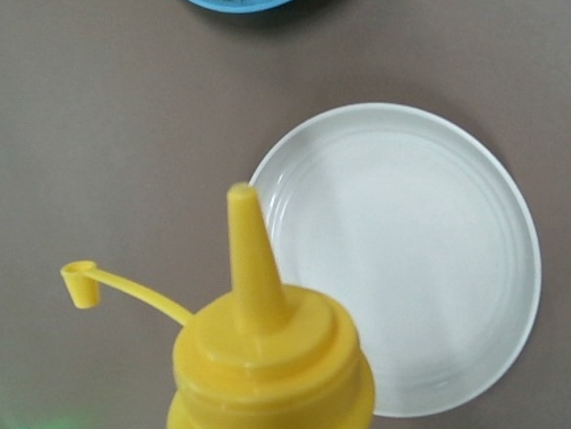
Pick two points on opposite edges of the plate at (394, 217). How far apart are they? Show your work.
Physical size ≈ 18.9 cm
Edges: (318, 115), (499, 377)
Size in pixels = sqrt((499 - 318)^2 + (377 - 115)^2) = 318 px
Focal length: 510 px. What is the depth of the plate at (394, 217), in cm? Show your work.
Distance = focal length * physical size / size in pixels = 510 * 18.9 / 318 = 30.3 cm
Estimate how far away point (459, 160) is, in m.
0.294
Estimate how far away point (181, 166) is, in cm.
39.6
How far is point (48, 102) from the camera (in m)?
0.439
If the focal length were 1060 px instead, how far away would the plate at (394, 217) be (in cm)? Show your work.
Distance = focal length * physical size / size in pixels = 1060 * 18.9 / 318 = 63.0 cm
